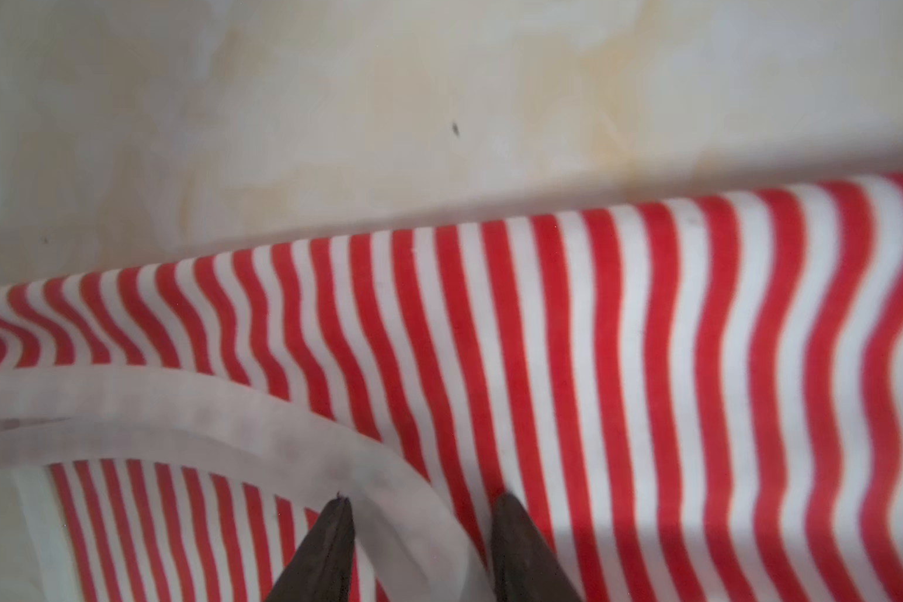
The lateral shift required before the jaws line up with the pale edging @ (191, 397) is 5.6 centimetres left.
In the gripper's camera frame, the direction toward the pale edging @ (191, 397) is up.
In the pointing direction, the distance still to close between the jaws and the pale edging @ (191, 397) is 1.9 centimetres.
